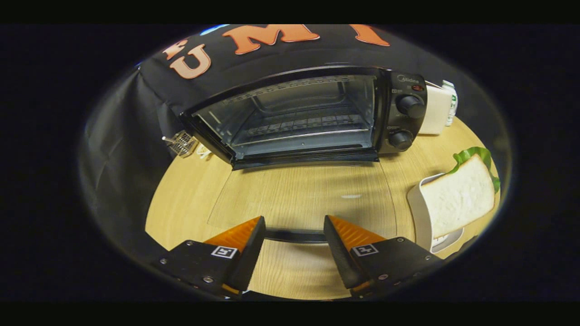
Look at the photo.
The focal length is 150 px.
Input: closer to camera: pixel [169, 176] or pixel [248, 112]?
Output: Pixel [248, 112]
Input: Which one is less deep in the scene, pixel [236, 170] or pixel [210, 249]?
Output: Pixel [210, 249]
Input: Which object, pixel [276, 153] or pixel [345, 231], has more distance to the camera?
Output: Pixel [276, 153]
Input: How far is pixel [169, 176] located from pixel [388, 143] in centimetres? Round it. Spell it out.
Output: Seventy-two centimetres
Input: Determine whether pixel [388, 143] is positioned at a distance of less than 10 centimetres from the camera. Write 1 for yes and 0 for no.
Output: 0
